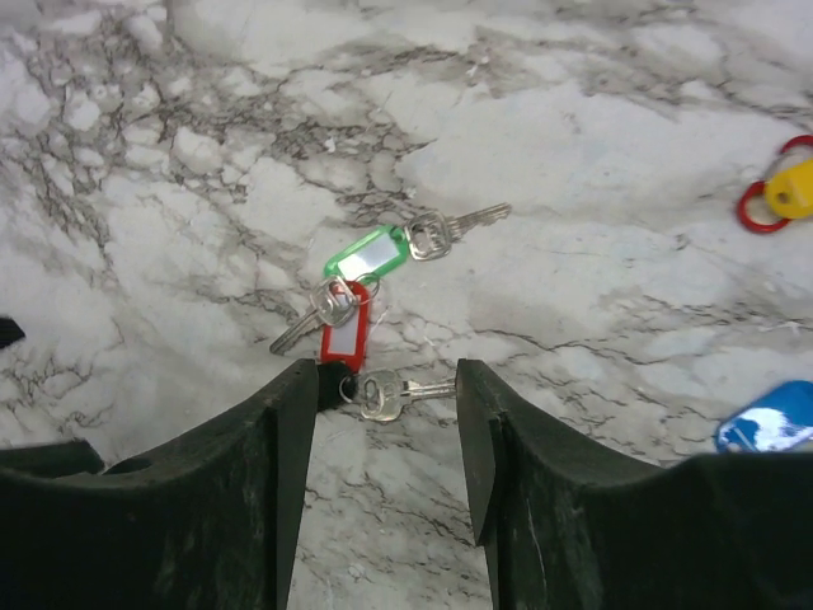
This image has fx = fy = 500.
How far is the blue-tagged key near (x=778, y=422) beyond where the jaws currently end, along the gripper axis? 0.9 centimetres
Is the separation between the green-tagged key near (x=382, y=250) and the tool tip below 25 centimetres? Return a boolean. true
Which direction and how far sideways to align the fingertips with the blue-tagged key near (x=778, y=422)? right by 15.9 centimetres
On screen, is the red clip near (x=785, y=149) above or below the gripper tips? above
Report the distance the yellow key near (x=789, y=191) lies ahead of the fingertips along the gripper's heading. 9.1 centimetres
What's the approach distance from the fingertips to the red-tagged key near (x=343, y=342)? 6.5 centimetres
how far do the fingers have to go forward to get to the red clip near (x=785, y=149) 11.4 centimetres
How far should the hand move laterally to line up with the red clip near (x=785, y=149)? right by 18.0 centimetres
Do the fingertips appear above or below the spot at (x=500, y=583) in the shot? above
